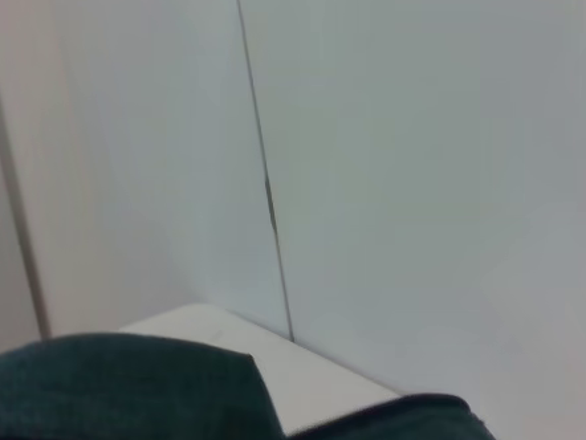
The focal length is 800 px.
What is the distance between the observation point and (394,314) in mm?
573

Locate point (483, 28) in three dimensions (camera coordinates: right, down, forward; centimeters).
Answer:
(10.4, -10.5, 43.3)

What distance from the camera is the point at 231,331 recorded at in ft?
2.40

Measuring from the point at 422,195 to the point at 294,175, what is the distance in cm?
14.0

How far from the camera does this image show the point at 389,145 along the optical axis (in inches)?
20.60

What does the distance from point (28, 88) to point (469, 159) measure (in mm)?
932

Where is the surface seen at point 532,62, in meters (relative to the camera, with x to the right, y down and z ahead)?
(0.125, -0.082, 0.415)

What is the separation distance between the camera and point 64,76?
3.134 feet

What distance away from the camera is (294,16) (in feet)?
1.84

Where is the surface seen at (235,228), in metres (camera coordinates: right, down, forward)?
(-0.052, 0.008, 0.728)

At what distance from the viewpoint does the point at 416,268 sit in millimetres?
538

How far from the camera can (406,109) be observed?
500 millimetres

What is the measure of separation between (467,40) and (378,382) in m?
0.28

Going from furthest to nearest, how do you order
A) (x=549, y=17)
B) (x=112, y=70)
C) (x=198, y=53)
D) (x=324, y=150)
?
(x=112, y=70)
(x=198, y=53)
(x=324, y=150)
(x=549, y=17)

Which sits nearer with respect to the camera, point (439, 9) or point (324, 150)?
point (439, 9)

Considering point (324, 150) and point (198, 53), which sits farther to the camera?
point (198, 53)

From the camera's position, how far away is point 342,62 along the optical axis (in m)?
0.54

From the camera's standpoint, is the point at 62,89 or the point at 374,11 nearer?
the point at 374,11

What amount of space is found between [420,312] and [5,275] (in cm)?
109.0

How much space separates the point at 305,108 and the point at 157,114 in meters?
0.25

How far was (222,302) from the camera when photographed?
2.592 ft

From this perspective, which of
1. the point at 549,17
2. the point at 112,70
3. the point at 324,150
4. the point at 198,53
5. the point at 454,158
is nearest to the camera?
the point at 549,17

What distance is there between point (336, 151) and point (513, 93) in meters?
0.17
